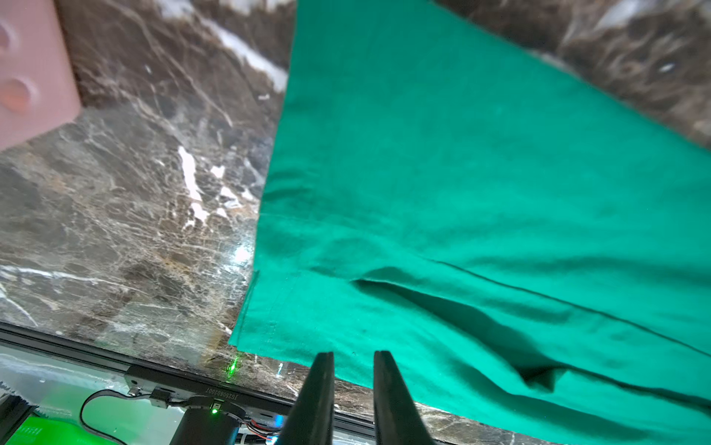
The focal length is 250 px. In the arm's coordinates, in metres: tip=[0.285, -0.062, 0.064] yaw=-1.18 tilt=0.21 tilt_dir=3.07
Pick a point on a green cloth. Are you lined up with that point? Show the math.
Green cloth: pixel (485, 232)
Where the gripper would land: (361, 269)
Gap right in the image ≈ 0.055 m
Gap up in the image ≈ 0.027 m
Image right, in the arm's axes = (cos(yaw), sin(yaw)) = (cos(-1.18), sin(-1.18)) = (0.381, -0.925)
Image up, in the arm's axes = (-sin(yaw), cos(yaw)) = (0.925, 0.381)
Move = gap right * image right + gap up * image up = 0.055 * (0.381, -0.925) + 0.027 * (0.925, 0.381) = (0.046, -0.041) m
New position = tip + move = (0.285, -0.062) + (0.046, -0.041) = (0.331, -0.103) m
Distance to move = sqrt(0.046^2 + (-0.041)^2) = 0.062 m
Lined up (within 0.02 m)? 0.062 >= 0.02, so no
